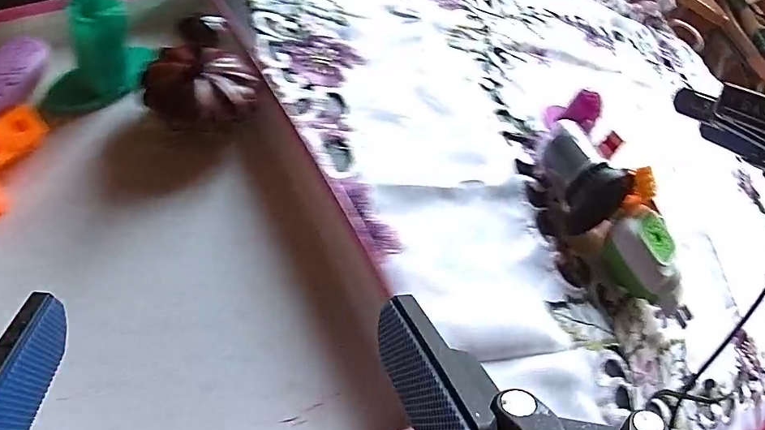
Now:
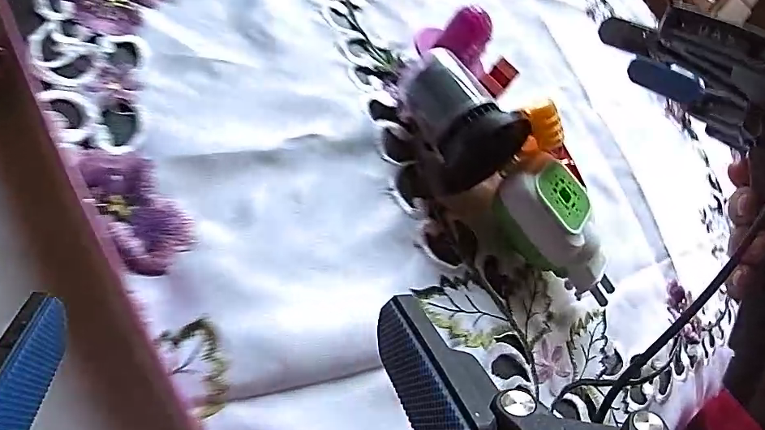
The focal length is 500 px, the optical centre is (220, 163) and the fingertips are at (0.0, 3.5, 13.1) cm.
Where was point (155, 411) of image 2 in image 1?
[374, 370]
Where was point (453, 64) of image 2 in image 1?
[577, 132]
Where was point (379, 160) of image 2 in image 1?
[522, 204]
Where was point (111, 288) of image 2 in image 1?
[349, 274]
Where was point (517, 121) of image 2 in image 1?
[624, 176]
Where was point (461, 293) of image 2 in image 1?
[580, 309]
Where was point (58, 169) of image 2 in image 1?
[315, 180]
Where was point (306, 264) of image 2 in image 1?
[474, 273]
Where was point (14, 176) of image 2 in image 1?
[264, 183]
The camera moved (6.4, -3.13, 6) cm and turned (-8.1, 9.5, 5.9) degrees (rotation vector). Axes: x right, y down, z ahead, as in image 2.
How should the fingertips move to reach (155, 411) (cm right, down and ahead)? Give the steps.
Same point in image 1: (374, 370)
Lens distortion: too large to triangulate
Estimated depth ~ 16.0 cm
Right of the camera ~ -2.3 cm
Down from the camera ~ 8.8 cm
Offset = (right, down, depth) - fingertips = (-2.3, 8.8, 16.0) - (0.0, 3.5, 13.1) = (-2.3, 5.3, 2.9) cm
If I closed now, would that point be between the fingertips? no
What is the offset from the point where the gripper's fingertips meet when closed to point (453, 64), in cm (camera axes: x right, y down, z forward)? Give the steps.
Same point in image 1: (577, 132)
Lens distortion: too large to triangulate
Estimated depth ~ 24.7 cm
Right of the camera ~ 12.6 cm
Down from the camera ~ -5.4 cm
Offset = (right, down, depth) - fingertips = (12.6, -5.4, 24.7) - (0.0, 3.5, 13.1) = (12.6, -8.9, 11.6) cm
If I closed now, would that point be between the fingertips? no
